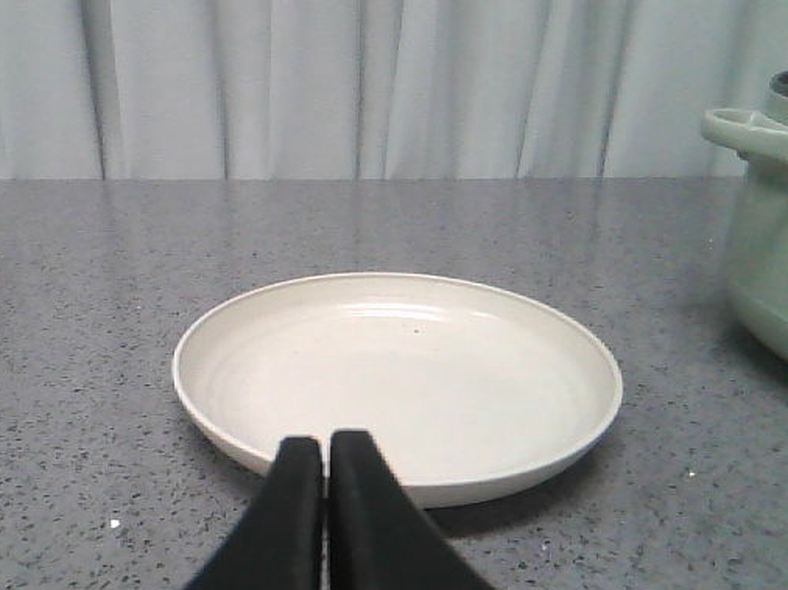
Along the approach vector, what's the offset from the TCP to the white plate near <397, 379>? No need to be exact.

228 millimetres in the pointing direction.

Does reaching the white plate near <397, 379> mean moving the hand left or right?

Right, as far as I can tell.

